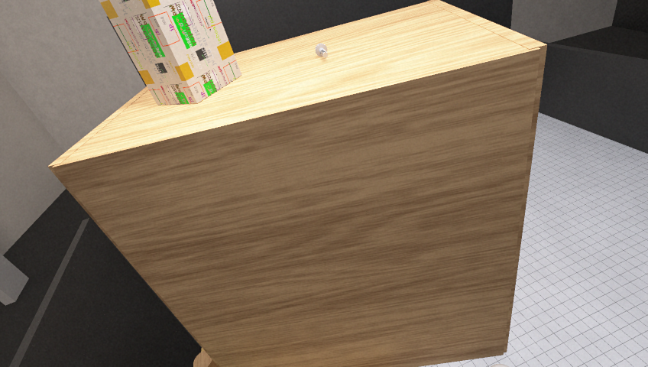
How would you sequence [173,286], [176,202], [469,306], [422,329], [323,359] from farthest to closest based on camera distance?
[323,359], [422,329], [469,306], [173,286], [176,202]

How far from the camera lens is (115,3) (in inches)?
12.84

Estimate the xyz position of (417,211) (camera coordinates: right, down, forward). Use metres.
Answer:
(0.098, 0.029, 0.351)

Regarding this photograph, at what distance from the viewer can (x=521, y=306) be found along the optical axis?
0.575 metres

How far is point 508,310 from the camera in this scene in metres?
0.455

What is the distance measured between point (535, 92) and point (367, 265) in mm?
244

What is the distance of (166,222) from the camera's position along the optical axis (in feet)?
1.160

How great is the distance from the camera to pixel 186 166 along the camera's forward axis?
314 millimetres

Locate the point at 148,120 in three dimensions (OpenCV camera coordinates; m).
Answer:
(-0.188, -0.068, 0.358)

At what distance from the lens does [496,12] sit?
1.014 m

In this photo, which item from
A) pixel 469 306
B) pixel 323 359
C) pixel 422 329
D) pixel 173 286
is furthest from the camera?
pixel 323 359

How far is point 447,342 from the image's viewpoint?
498mm

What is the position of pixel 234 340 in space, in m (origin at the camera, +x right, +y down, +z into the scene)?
(-0.130, 0.227, 0.484)

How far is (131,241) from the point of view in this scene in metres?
0.368

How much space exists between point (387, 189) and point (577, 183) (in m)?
0.679

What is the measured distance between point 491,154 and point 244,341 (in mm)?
412

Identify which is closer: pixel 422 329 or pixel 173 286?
pixel 173 286

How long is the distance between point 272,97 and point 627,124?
0.928 m

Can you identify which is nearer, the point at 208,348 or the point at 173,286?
the point at 173,286

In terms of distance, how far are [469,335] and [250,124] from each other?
0.435 m

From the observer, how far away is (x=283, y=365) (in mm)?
528

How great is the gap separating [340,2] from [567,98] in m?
0.683
